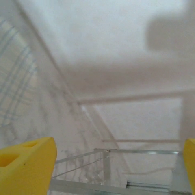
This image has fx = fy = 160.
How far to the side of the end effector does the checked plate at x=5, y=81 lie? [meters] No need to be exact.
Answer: The lateral move that lines the hand up with the checked plate at x=5, y=81 is 0.25 meters left.
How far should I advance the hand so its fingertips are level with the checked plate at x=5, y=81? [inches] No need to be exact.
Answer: Moving straight along its axis, the tool tip reaches the level of the checked plate at x=5, y=81 after 9 inches.
